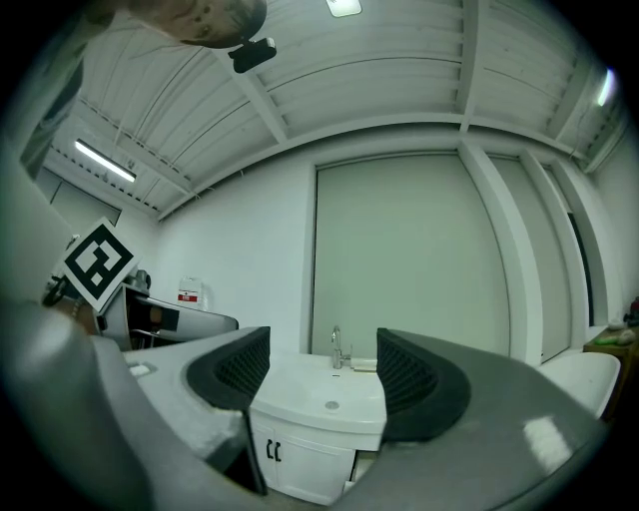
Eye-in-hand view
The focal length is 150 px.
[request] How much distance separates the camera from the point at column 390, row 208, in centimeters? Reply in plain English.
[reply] The camera depth at the point at column 390, row 208 is 111.7cm.
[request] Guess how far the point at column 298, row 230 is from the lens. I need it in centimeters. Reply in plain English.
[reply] Measured from the camera, the point at column 298, row 230 is 114.6cm away.
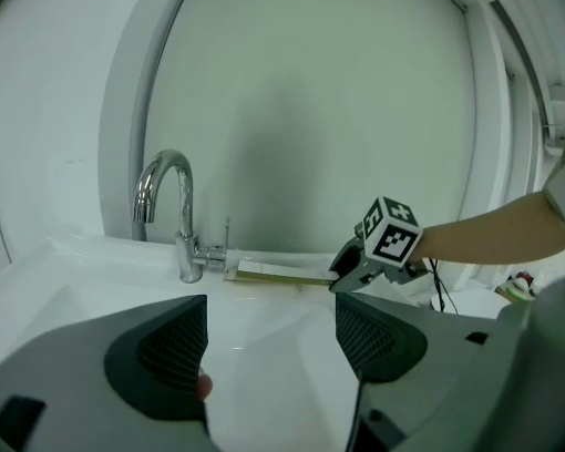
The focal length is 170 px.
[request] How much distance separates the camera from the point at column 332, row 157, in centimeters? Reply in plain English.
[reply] The camera depth at the point at column 332, row 157 is 48.0cm.
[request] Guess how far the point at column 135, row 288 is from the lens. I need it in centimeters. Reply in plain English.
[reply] Measured from the camera, the point at column 135, row 288 is 26.9cm away.
